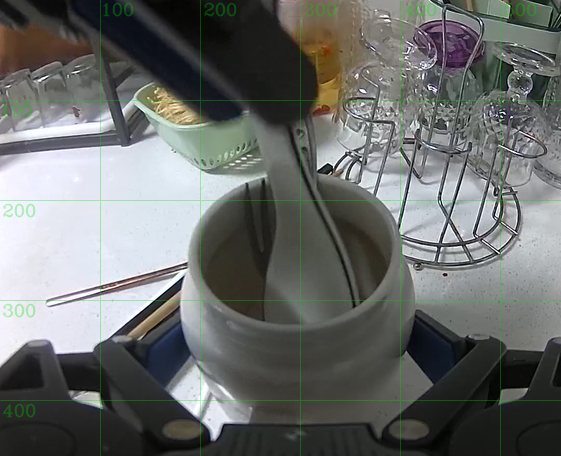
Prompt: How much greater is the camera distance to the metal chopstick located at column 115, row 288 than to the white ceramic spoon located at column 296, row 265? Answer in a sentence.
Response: That's about 15.3 centimeters.

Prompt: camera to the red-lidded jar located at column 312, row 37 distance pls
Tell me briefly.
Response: About 36.4 centimeters from the camera.

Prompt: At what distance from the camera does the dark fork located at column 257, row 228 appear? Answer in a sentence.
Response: It's about 12.7 centimeters away.

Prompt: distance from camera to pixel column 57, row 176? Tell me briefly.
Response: 37.2 centimeters.

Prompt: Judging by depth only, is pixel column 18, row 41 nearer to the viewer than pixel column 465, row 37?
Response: nope

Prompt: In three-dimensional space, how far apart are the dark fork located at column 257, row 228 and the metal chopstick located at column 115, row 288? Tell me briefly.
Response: Just about 18.1 centimeters.

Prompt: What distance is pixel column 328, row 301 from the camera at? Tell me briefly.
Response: About 10.7 centimeters.

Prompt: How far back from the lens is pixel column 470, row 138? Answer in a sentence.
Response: It's roughly 28.5 centimeters from the lens.

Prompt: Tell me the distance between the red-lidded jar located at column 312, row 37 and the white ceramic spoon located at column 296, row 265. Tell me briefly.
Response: ~33.2 centimeters

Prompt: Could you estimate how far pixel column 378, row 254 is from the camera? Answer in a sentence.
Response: Its depth is about 11.6 centimeters.

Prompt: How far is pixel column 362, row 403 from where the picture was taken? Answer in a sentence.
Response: The camera is 9.9 centimeters from pixel column 362, row 403.

